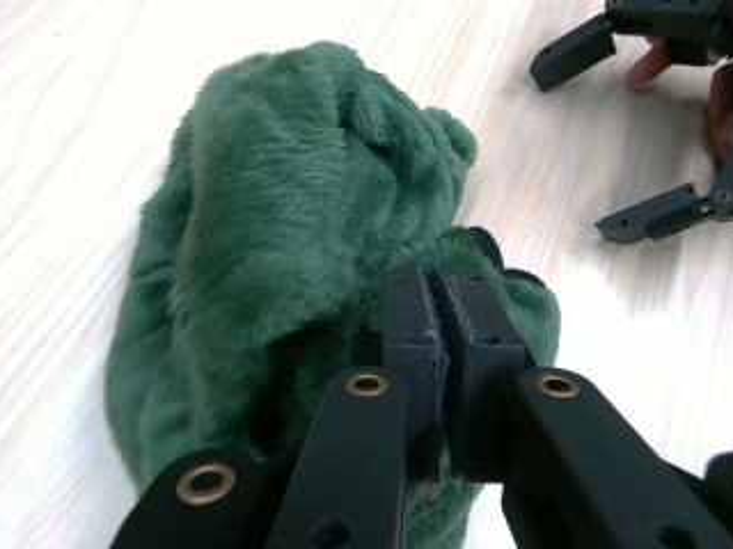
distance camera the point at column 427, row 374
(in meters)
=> 0.080 m
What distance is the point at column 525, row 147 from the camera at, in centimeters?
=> 24.6 cm
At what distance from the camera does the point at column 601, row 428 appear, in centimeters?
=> 6.2 cm
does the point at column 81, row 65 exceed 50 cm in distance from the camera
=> no
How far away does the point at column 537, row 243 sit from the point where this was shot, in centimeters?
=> 22.4 cm
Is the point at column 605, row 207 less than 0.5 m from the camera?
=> yes
